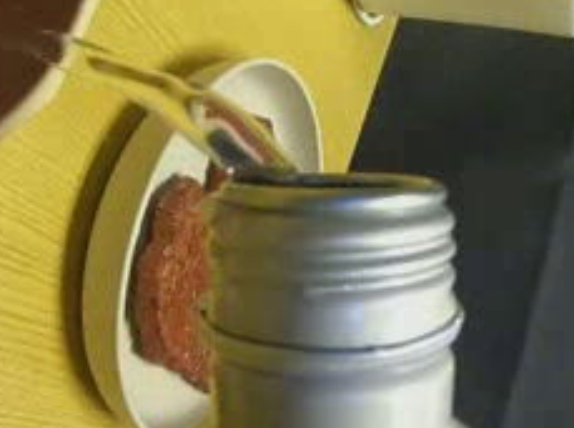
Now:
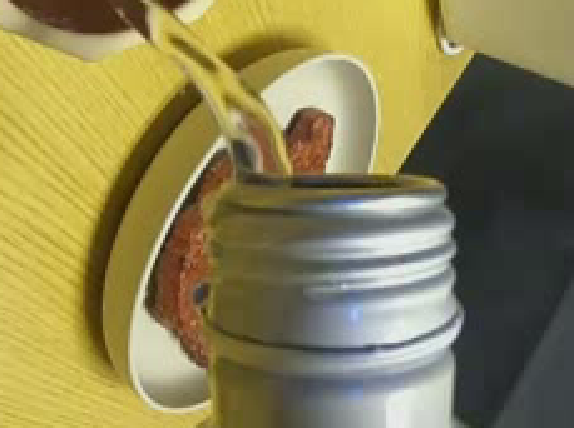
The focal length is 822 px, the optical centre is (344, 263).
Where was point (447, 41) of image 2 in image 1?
[366, 13]
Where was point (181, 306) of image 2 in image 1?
[169, 340]
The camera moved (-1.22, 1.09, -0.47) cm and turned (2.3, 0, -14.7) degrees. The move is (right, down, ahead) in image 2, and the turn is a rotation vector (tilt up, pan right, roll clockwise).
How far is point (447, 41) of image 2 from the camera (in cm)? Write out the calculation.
Match in image 1: (366, 13)
Lens distortion: too large to triangulate
Estimated depth ≈ 56.3 cm
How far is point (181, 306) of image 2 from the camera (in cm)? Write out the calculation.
Match in image 1: (169, 340)
Lens distortion: too large to triangulate
Estimated depth ≈ 34.9 cm
